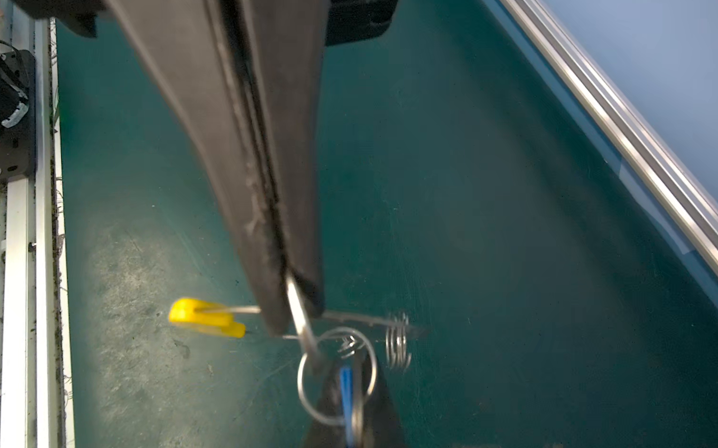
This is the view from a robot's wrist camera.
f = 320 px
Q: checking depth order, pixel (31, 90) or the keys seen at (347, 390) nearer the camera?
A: The keys seen at (347, 390)
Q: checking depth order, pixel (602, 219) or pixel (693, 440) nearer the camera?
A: Pixel (693, 440)
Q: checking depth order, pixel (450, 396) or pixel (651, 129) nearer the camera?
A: Pixel (450, 396)
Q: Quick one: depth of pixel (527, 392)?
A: About 37.0 centimetres
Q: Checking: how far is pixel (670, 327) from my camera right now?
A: About 41.4 centimetres
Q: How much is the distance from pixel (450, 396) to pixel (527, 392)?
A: About 8.5 centimetres
